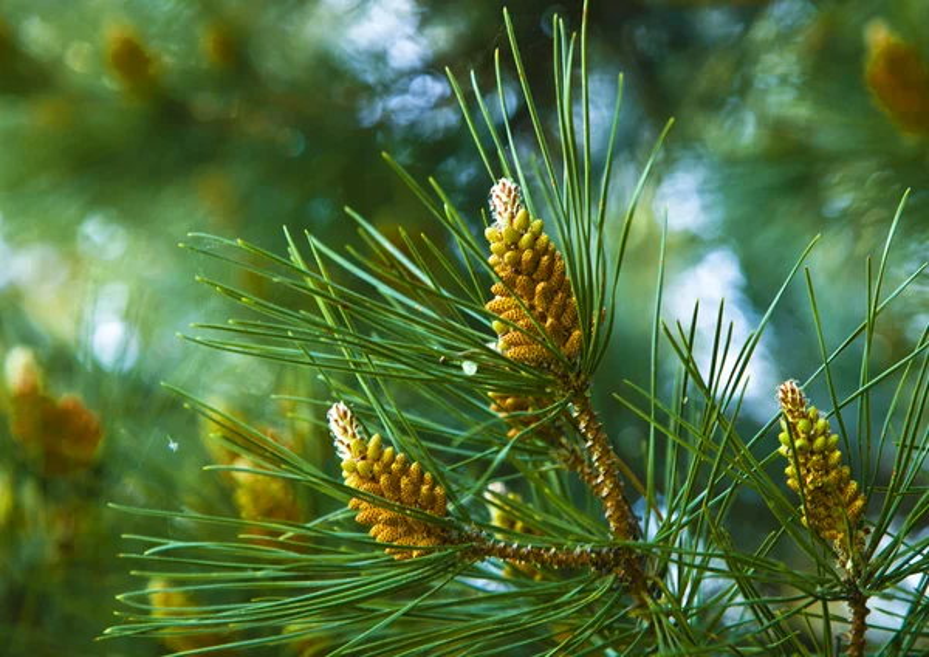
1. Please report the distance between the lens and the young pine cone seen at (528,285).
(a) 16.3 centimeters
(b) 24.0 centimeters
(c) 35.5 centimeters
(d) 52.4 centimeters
(c) 35.5 centimeters
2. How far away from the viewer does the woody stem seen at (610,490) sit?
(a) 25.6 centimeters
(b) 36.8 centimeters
(b) 36.8 centimeters
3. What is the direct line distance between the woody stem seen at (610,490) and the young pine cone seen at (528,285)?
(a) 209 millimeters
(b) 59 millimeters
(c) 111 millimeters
(b) 59 millimeters
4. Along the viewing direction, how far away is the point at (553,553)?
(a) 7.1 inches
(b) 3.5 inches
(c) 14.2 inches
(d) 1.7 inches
(c) 14.2 inches
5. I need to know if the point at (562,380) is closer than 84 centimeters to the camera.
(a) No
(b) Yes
(b) Yes
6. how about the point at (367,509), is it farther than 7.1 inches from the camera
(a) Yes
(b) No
(a) Yes
